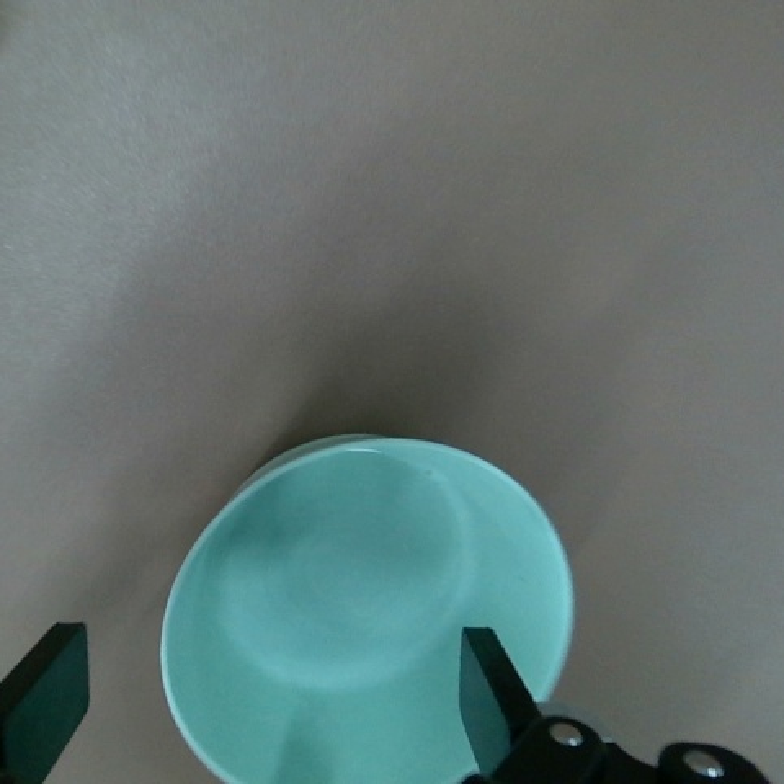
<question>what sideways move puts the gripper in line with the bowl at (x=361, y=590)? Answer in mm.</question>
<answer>Something like 26 millimetres right.</answer>
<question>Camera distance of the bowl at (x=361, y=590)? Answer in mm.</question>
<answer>It's 218 millimetres away.</answer>
